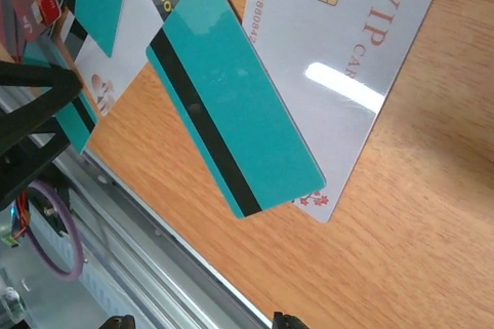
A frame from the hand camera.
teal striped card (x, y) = x=235, y=105
